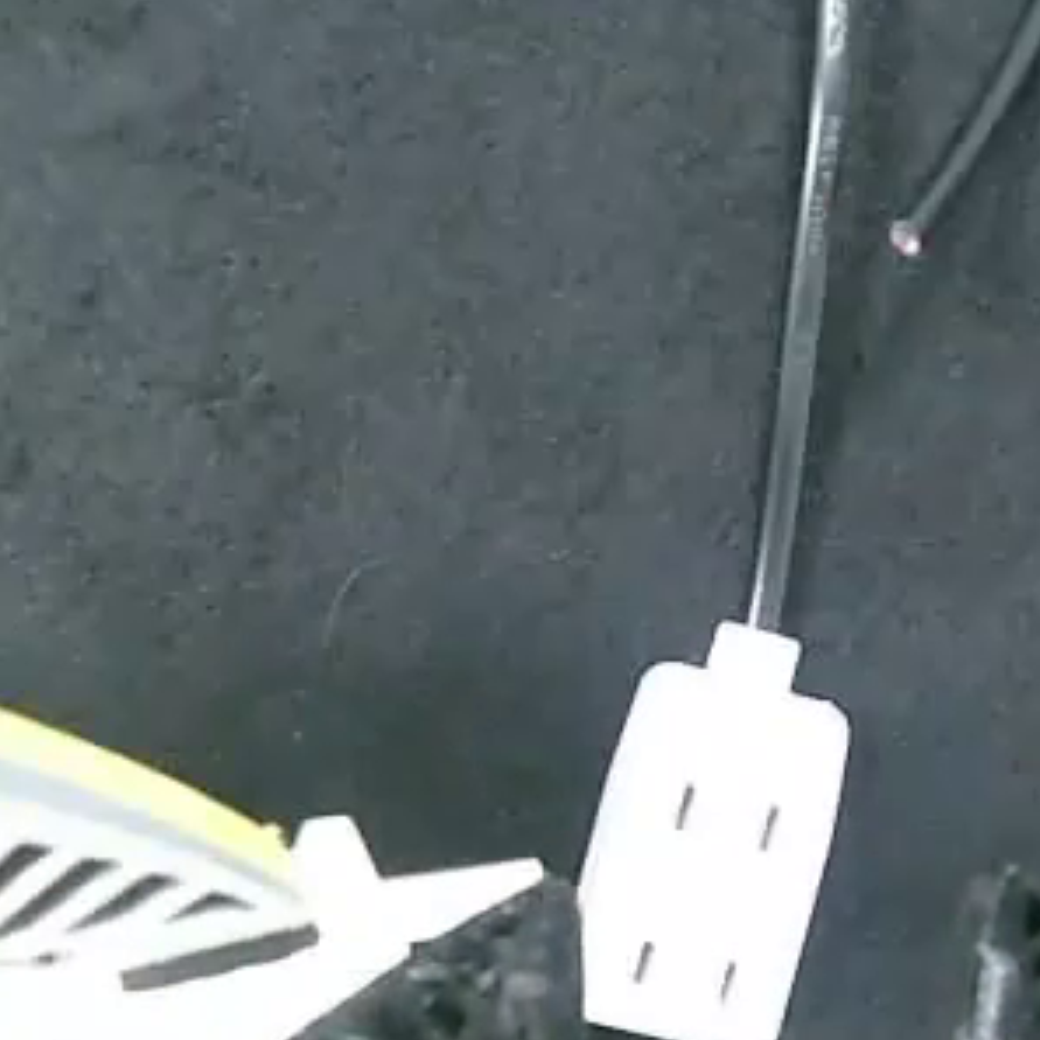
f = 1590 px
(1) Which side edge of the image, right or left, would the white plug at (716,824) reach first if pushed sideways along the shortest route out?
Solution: Right.
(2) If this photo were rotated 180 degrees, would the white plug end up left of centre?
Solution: Yes.
